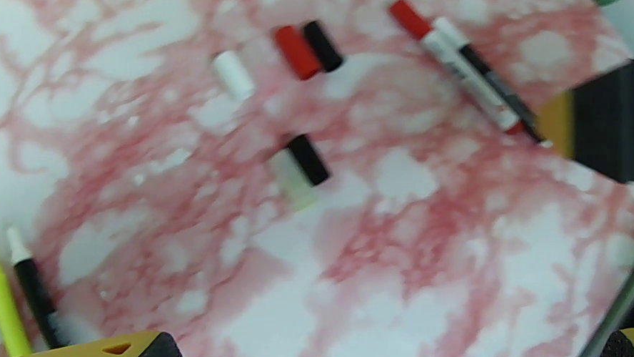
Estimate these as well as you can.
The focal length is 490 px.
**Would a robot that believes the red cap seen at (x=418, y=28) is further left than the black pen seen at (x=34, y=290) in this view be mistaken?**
yes

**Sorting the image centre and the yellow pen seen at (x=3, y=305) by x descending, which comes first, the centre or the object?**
the centre

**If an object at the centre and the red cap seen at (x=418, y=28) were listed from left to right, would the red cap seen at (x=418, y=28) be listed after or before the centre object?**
after

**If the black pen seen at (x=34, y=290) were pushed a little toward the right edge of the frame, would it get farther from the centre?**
no

